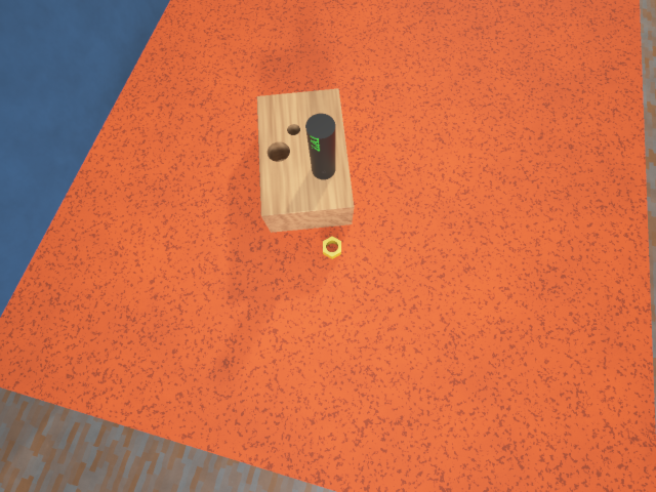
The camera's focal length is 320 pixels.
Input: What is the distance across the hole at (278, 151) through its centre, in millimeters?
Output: 19 mm
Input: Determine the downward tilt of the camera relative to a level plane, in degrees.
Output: 73 deg
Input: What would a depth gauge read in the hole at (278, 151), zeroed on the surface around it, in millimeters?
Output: 26 mm
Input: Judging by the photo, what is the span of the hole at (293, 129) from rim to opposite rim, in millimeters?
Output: 11 mm
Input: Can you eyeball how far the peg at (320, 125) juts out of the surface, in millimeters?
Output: 54 mm
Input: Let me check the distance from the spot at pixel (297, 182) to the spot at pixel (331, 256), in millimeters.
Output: 68 mm
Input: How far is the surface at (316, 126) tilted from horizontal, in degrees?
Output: 0 deg
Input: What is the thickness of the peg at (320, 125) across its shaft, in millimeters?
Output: 20 mm
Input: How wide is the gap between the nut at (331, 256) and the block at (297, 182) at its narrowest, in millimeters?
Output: 12 mm
